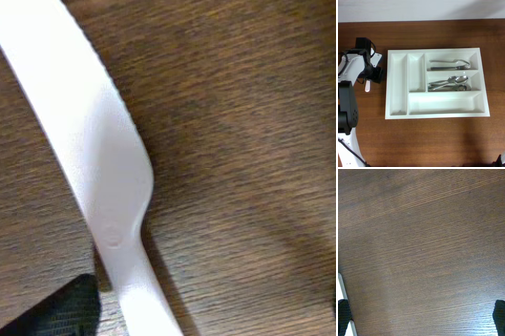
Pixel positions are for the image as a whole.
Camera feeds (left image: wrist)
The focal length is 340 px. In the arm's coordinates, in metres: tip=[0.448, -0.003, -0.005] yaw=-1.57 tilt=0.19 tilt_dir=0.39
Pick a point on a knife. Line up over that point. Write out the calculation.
Knife: pixel (92, 148)
Going straight down, the gripper lands at: (218, 282)
Offset right in the image: about -0.033 m
Offset up in the image: about 0.040 m
Image right, in the arm's axes = (cos(yaw), sin(yaw)) = (cos(-1.57), sin(-1.57)) = (0.001, -1.000)
Image up, in the arm's axes = (-sin(yaw), cos(yaw)) = (1.000, 0.001)
Move = offset right * image right + offset up * image up = -0.033 * (0.001, -1.000) + 0.040 * (1.000, 0.001) = (0.040, 0.033) m
Goal = tip + move = (0.448, -0.003) + (0.040, 0.033) = (0.488, 0.030) m
Distance to move = sqrt(0.040^2 + 0.033^2) = 0.052 m
Lined up already (within 0.02 m)? 0.052 >= 0.02, so no
